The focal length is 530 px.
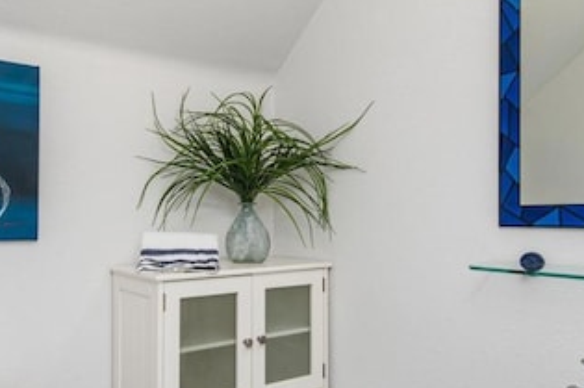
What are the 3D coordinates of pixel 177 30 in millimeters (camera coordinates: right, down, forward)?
(-381, -529, 1724)

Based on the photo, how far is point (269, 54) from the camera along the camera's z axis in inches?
77.9

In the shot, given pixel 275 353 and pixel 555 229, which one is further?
pixel 275 353

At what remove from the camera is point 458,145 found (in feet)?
4.79

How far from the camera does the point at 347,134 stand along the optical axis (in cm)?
176

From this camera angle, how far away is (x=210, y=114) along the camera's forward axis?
1.83 metres

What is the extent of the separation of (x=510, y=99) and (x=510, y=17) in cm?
20

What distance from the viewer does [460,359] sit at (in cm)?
143

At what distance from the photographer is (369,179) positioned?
5.49 ft

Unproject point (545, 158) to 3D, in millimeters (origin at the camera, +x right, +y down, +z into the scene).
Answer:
(582, -79, 1289)

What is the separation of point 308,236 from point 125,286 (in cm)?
67

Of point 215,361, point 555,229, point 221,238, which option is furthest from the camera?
point 221,238

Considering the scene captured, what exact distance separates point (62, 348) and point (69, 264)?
0.82ft

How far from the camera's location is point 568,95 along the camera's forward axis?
4.14 feet

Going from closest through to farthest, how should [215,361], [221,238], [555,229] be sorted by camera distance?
1. [555,229]
2. [215,361]
3. [221,238]

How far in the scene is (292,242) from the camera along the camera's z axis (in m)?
1.99

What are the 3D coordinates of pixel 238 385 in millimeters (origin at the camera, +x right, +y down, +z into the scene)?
(-163, 565, 1539)

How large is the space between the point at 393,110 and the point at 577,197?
564 mm

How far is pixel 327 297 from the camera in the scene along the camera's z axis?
1781 mm

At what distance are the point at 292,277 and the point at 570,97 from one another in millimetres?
900

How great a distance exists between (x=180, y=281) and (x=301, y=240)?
2.03 ft
